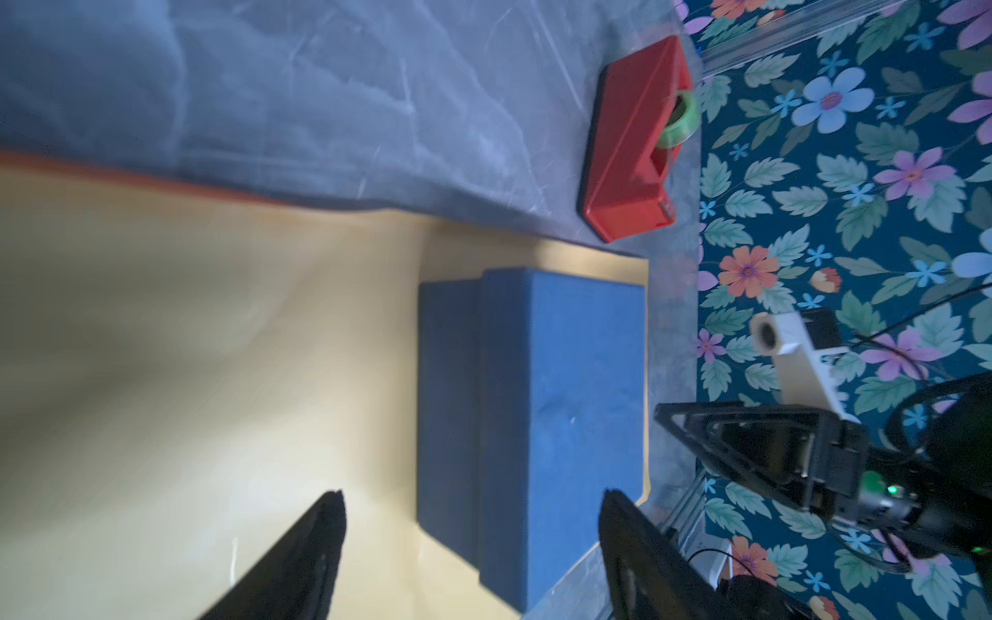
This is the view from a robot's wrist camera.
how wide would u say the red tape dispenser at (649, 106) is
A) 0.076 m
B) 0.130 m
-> A) 0.076 m
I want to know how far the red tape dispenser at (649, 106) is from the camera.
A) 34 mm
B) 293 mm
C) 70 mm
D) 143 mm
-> B) 293 mm
